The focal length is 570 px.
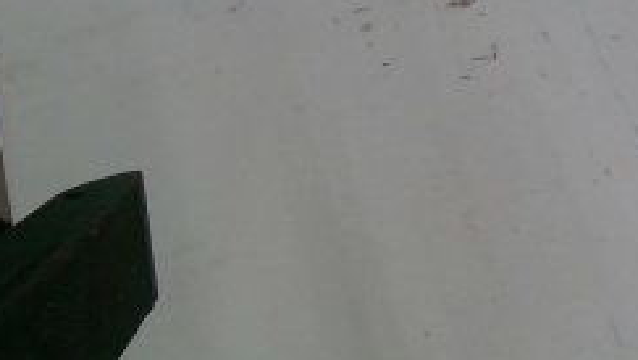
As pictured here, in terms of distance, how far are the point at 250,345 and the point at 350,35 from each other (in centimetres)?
15.7

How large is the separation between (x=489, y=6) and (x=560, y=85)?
0.06m

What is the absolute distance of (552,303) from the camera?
25.7cm

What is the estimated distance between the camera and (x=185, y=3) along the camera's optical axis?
29.5 centimetres

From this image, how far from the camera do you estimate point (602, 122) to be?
278 mm

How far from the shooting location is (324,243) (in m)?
0.27

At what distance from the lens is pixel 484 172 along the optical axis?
0.893 ft

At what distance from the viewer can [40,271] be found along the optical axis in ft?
0.22

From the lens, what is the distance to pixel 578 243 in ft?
0.86

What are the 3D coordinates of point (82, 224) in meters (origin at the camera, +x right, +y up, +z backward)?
(-0.030, -0.006, -0.078)

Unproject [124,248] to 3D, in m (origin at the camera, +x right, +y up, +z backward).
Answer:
(-0.028, -0.010, -0.087)

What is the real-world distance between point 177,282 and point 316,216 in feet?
0.22

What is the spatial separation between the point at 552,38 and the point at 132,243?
265 millimetres

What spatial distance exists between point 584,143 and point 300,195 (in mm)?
144

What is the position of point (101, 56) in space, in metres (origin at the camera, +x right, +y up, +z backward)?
(-0.106, 0.061, -0.289)

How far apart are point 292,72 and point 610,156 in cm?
16.5

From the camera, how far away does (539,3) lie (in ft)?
0.97

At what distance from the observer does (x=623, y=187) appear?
0.27m
